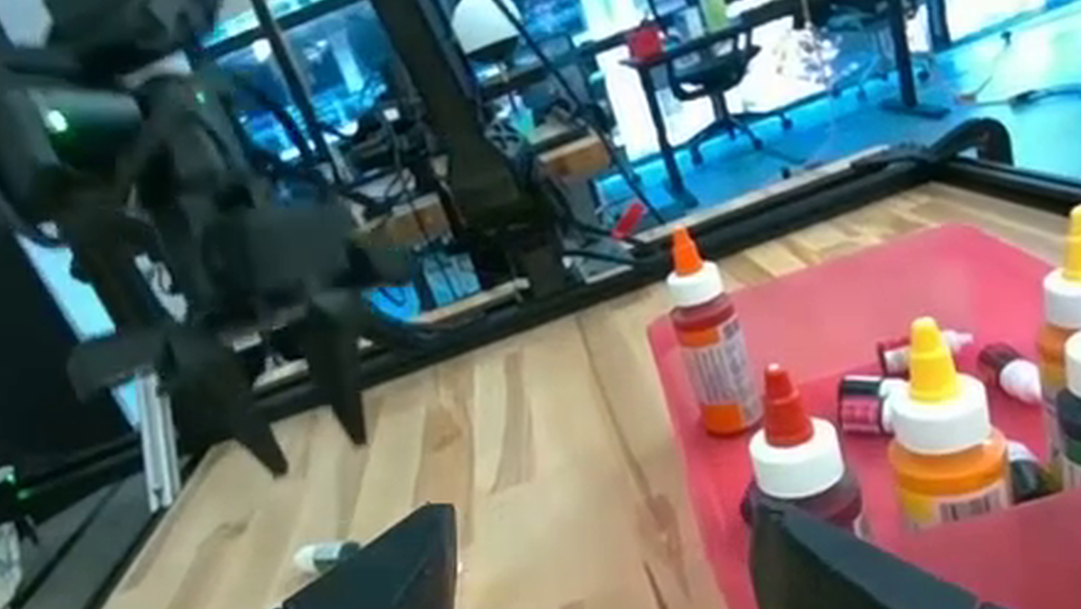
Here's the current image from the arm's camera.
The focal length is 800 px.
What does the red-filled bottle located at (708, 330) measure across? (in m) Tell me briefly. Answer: Width-wise, the red-filled bottle located at (708, 330) comes in at 0.033m.
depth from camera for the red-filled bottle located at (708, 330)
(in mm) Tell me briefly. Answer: The depth of the red-filled bottle located at (708, 330) is 426mm.
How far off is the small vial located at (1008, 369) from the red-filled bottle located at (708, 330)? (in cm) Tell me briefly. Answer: From the red-filled bottle located at (708, 330) to the small vial located at (1008, 369) it is 14.6cm.
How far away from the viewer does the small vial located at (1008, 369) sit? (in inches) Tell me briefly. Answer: The camera is separated from the small vial located at (1008, 369) by 15.3in.
